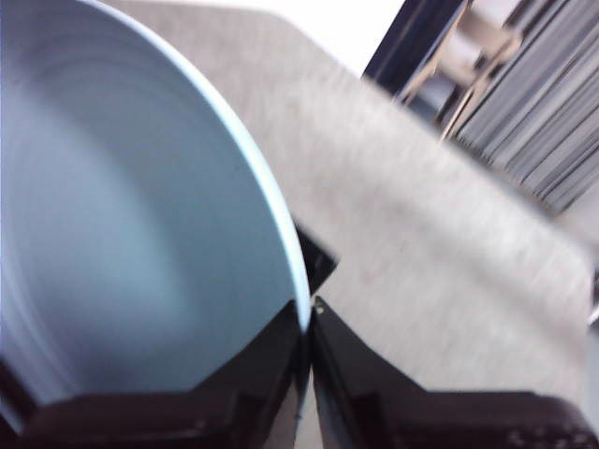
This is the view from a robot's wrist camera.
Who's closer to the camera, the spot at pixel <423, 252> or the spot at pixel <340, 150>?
The spot at pixel <423, 252>

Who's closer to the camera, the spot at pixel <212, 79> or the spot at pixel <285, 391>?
The spot at pixel <285, 391>

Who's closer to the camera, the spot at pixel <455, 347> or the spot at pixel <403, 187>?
The spot at pixel <455, 347>

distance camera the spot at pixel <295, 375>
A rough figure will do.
11 cm

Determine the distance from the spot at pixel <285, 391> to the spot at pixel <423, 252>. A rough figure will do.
45 cm

